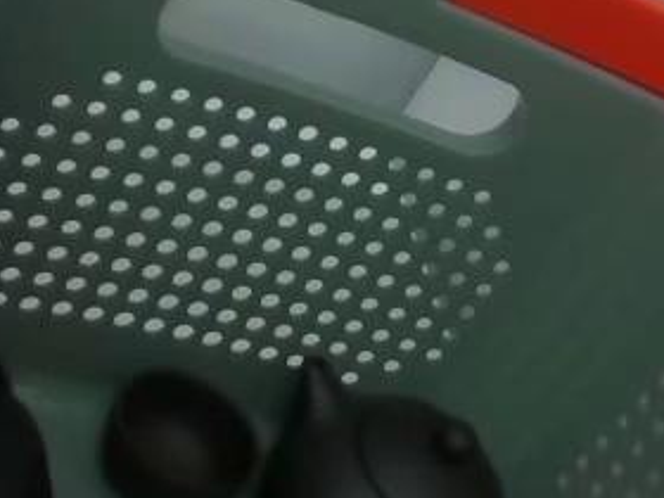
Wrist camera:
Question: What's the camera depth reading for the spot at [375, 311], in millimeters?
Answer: 461

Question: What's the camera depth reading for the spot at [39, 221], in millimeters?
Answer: 407

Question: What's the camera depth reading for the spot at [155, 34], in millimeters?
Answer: 367

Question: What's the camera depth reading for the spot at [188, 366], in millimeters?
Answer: 463

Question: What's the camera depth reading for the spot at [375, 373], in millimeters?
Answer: 482

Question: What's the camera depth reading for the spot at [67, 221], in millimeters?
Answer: 410

